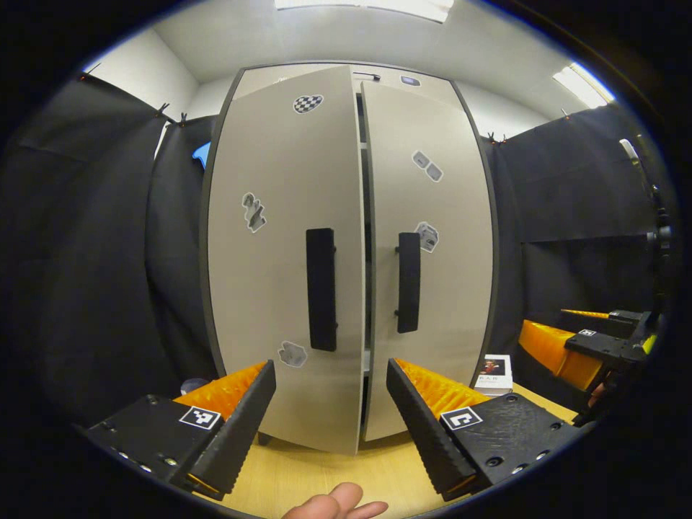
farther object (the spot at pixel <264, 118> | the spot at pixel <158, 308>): The spot at pixel <158, 308>
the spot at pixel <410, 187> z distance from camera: 28.1 centimetres
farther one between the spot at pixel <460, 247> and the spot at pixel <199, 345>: The spot at pixel <199, 345>
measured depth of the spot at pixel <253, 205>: 28.3 centimetres
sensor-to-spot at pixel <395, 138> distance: 27.3 centimetres
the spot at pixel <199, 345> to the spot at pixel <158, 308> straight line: 24.6 centimetres
